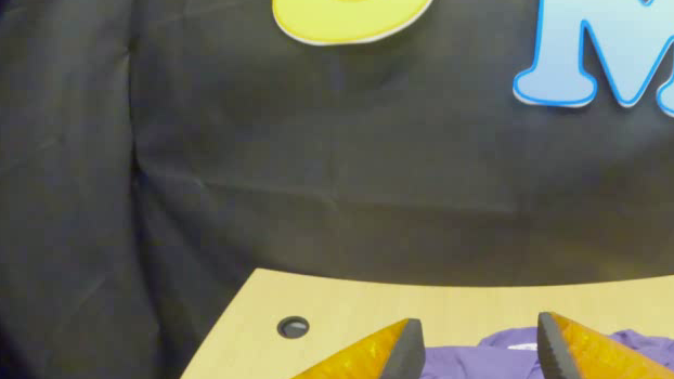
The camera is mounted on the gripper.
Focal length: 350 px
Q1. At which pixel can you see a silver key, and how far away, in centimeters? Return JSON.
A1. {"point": null, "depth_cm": null}

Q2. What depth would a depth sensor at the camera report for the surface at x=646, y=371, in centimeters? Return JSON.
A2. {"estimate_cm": 6.0}

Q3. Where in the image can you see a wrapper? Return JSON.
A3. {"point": null}

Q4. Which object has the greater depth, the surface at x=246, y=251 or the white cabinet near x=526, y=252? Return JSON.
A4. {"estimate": null}

